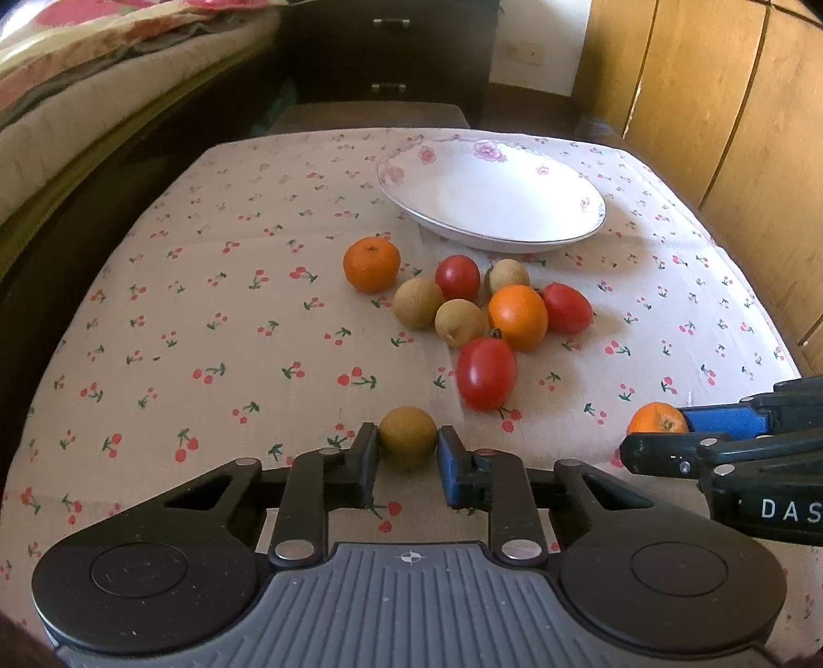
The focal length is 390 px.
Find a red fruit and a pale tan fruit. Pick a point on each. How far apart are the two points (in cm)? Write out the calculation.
Red fruit: pixel (455, 274), depth: about 21.8 cm
Pale tan fruit: pixel (418, 300), depth: about 20.3 cm
Gap in the image plane: about 2.8 cm
Depth gap = 21.8 - 20.3 = 1.5 cm
Total distance = sqrt(gap in the image plane^2 + depth gap^2) = sqrt(2.8^2 + 1.5^2) = 3.2 cm
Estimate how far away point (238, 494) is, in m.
0.077
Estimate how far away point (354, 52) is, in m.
0.784
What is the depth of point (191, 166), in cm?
35.8
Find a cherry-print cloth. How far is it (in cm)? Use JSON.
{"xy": [221, 337], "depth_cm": 20.3}
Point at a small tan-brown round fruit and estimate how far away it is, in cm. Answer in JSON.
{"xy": [407, 430], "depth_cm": 14.5}
